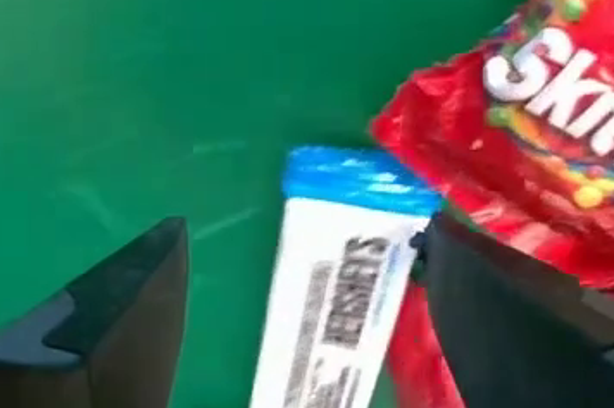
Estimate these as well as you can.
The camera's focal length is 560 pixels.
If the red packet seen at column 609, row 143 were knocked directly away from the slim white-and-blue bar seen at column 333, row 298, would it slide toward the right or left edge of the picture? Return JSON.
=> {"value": "right"}
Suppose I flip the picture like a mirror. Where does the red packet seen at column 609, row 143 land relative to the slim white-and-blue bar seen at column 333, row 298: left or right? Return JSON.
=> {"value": "left"}
